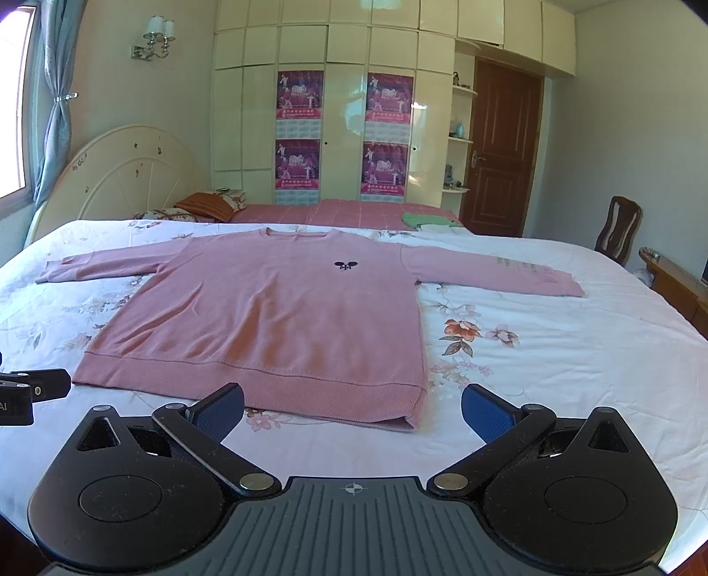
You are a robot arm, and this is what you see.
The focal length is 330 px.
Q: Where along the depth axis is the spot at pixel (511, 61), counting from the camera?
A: Somewhere near 2.3 meters.
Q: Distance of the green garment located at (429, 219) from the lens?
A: 1.8 meters or so.
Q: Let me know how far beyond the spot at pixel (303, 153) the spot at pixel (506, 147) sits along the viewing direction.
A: Just about 0.4 meters.
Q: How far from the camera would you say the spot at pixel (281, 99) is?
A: Roughly 2.2 meters.
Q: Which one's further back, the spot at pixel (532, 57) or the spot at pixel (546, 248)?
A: It would be the spot at pixel (532, 57).
